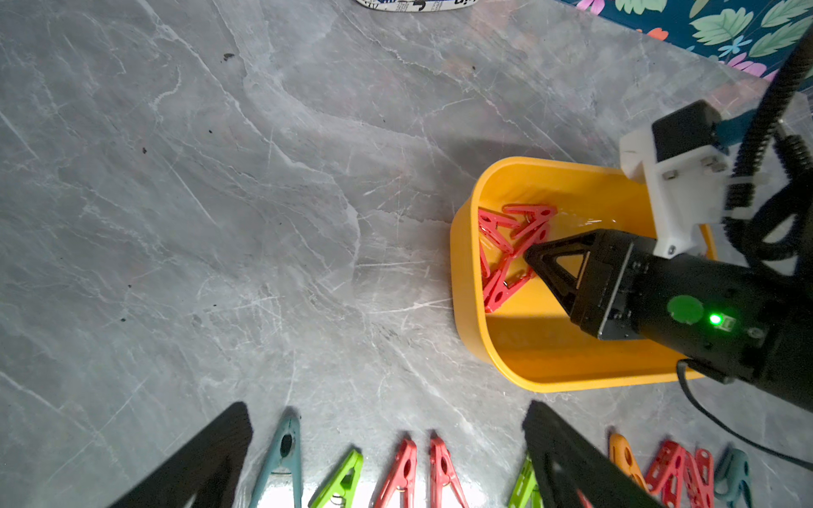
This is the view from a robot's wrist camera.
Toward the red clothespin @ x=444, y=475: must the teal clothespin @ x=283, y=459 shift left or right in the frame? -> right
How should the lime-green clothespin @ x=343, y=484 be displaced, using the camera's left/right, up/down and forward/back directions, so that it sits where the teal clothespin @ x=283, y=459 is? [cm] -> left by 4.1, then up by 2.1, then back by 0.6
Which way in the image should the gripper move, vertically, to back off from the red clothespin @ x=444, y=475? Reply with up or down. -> up
